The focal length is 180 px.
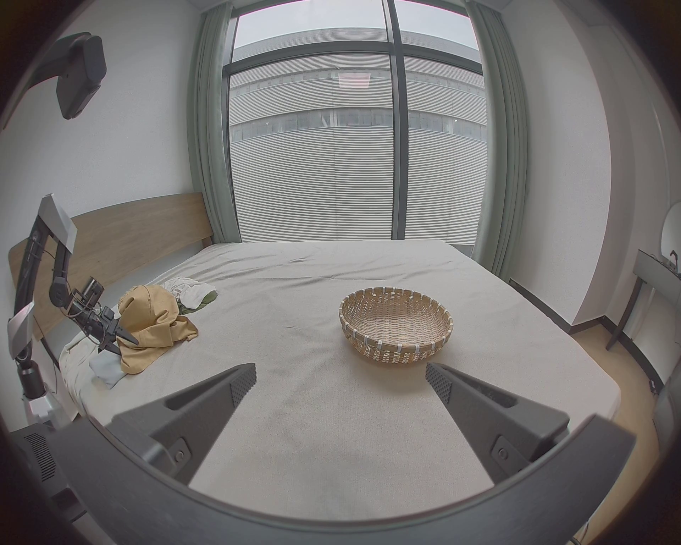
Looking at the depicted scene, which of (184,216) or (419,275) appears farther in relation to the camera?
(184,216)

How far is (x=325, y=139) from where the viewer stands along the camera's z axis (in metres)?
1.227

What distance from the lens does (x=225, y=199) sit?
1276mm

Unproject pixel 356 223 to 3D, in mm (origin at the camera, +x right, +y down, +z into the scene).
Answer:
(129, -402, 1472)

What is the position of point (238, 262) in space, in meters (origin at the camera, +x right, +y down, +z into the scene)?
(-0.597, -0.063, 0.992)

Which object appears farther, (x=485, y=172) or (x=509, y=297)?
(x=485, y=172)

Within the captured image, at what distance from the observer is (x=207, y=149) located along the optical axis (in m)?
1.079

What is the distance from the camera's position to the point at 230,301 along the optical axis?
63.3cm

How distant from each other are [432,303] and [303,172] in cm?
133.7

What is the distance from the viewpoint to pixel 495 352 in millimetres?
353

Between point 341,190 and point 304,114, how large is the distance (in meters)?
0.691

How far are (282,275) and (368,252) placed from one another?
0.540 m

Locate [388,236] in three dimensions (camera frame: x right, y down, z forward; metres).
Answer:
(0.400, -0.304, 1.505)

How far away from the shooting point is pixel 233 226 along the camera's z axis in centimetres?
139.4

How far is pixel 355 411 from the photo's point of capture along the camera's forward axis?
280mm

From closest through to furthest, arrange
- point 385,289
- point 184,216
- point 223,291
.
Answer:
point 385,289 < point 223,291 < point 184,216

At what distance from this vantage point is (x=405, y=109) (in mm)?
1002

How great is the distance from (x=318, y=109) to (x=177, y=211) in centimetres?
130.2

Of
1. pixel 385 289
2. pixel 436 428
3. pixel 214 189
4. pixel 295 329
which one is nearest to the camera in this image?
pixel 436 428

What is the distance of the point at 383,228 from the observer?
1.482 meters

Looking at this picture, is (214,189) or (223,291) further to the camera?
(214,189)

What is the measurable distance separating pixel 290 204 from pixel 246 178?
1.496 feet

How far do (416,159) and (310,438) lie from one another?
1.562 meters
